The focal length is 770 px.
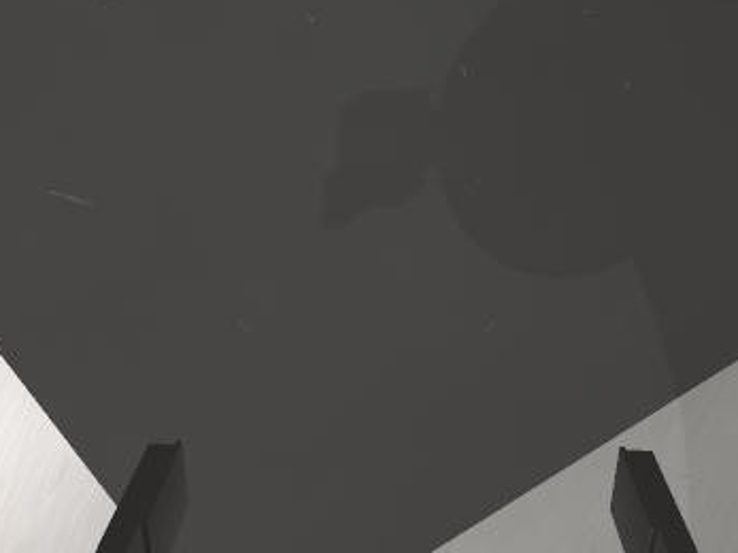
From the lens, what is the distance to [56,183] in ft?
0.58

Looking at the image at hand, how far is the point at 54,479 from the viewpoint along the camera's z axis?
225 millimetres

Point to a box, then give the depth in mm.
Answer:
(290, 71), 177 mm

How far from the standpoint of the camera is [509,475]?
0.20m

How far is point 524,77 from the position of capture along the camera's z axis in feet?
0.60

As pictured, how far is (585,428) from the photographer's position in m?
0.20

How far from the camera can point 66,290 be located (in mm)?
182
